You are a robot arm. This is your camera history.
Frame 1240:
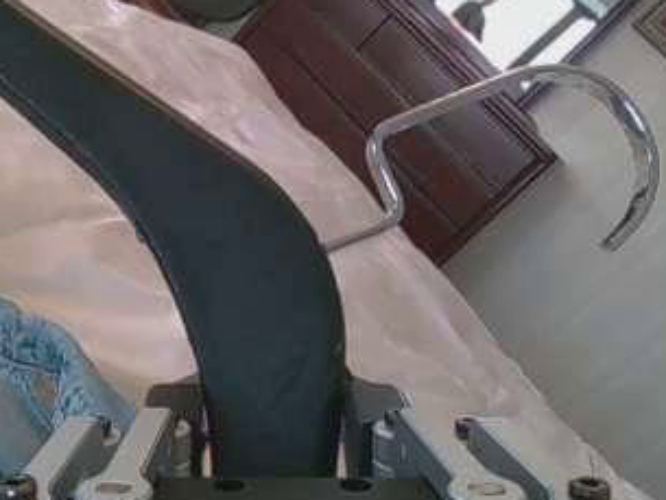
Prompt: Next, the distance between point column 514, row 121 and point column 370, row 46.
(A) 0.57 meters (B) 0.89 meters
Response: A

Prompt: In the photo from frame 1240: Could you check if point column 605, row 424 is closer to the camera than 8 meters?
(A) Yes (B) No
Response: A

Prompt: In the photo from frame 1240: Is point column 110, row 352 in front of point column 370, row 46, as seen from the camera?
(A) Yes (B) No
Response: A

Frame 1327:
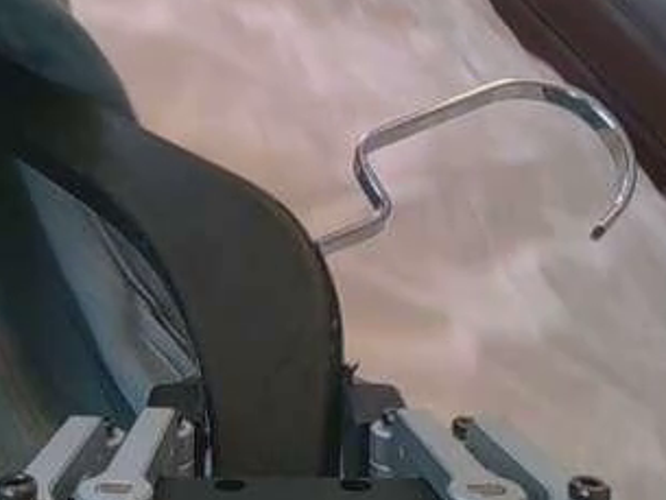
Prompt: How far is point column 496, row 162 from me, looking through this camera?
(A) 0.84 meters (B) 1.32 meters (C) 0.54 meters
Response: A

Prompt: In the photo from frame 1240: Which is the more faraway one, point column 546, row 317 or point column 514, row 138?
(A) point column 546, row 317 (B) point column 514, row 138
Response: A

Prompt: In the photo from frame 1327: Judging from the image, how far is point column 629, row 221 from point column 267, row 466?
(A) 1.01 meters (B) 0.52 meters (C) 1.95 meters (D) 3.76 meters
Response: A

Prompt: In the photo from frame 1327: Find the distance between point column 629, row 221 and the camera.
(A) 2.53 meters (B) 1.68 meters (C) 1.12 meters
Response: C

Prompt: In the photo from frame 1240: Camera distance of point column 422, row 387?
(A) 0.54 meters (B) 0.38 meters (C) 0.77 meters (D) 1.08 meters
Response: D

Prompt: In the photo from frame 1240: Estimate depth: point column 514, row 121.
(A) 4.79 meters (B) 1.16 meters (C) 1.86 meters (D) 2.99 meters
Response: D

